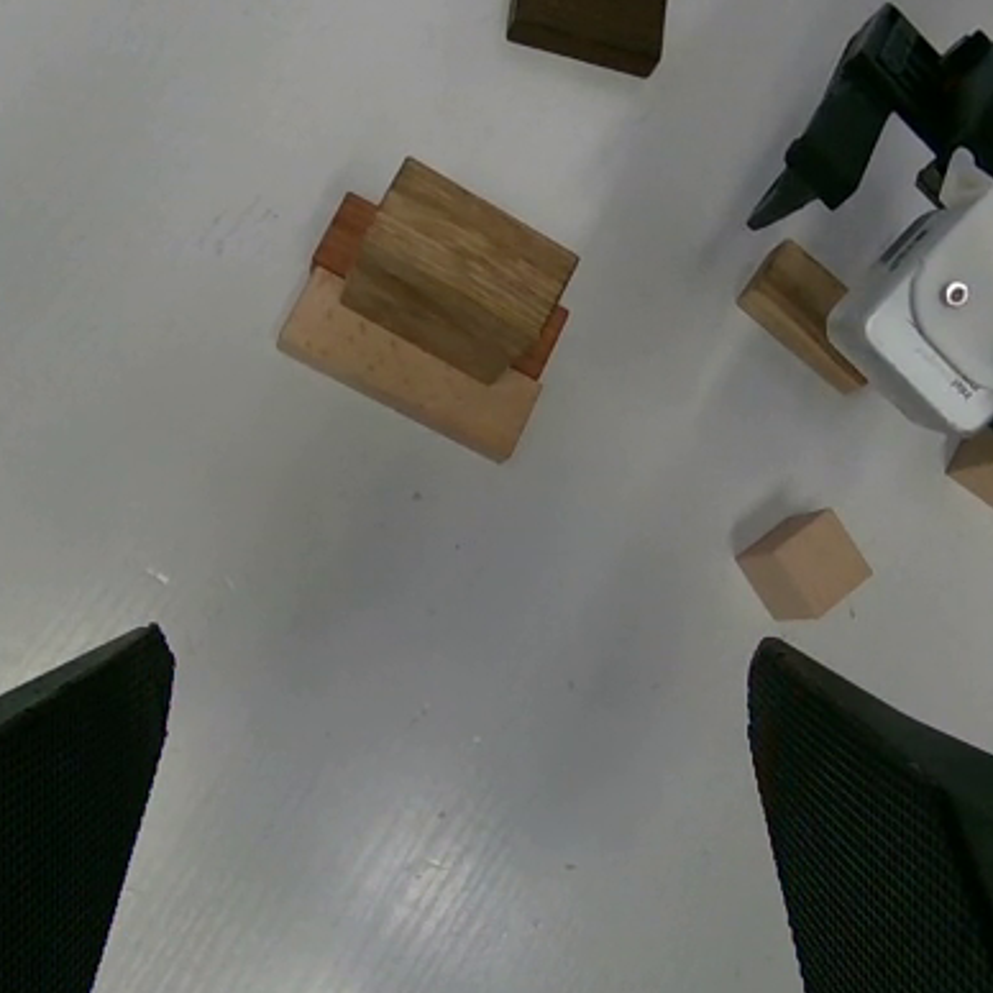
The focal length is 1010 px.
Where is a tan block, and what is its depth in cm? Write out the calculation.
Position in the image: (807, 566)
Opposite edges: (760, 598), (849, 538)
Apparent size = sqrt((849 - 760)^2 + (598 - 538)^2) = 107 px
Real size ≈ 3.9 cm
Depth = focal length * real size / apparent size = 1010 * 3.9 / 107 = 36.8 cm
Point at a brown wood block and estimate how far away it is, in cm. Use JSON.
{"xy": [579, 14], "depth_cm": 37.9}
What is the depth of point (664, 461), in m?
0.383
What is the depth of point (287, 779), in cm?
33.6
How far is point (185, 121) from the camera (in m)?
0.352
